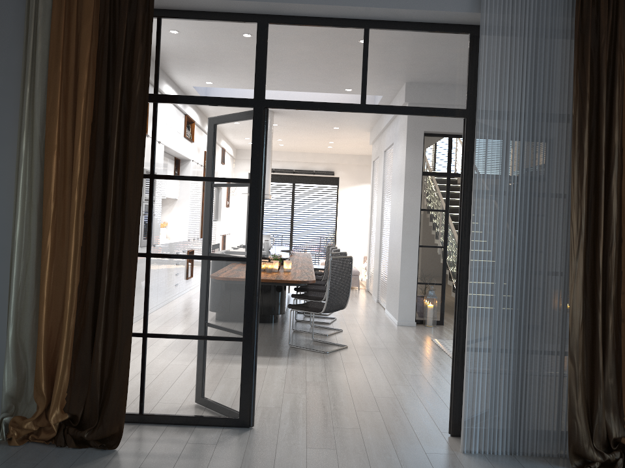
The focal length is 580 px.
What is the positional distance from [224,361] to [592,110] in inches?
109

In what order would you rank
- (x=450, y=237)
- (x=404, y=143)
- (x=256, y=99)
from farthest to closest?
(x=450, y=237), (x=404, y=143), (x=256, y=99)

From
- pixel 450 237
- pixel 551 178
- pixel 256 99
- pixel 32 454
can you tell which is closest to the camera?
pixel 32 454

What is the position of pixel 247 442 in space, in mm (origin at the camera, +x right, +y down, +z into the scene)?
(-393, 1274, 3540)

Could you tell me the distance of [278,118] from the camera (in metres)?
11.1

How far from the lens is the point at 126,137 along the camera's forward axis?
343cm

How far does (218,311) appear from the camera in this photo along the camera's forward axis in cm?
378

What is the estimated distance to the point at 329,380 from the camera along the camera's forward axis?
16.5ft

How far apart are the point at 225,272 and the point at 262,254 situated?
4.01 m

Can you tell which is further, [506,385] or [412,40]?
[412,40]

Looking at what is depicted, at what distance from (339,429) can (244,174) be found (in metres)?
1.79

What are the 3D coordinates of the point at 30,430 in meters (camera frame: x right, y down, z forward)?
(-1.65, 1.15, 3.40)

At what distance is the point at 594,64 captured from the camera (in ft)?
11.4

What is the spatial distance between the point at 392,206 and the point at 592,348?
5.71 meters

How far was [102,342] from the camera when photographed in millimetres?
3393

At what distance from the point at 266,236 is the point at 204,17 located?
571 cm

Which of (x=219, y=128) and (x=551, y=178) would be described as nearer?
(x=551, y=178)

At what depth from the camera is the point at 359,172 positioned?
16306mm

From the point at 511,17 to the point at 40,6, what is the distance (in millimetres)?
2861

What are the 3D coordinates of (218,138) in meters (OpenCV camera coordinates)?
(-0.62, -0.63, 3.76)

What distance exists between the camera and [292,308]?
6.29 metres

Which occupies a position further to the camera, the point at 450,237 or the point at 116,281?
the point at 450,237

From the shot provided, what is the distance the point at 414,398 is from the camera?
4612 mm
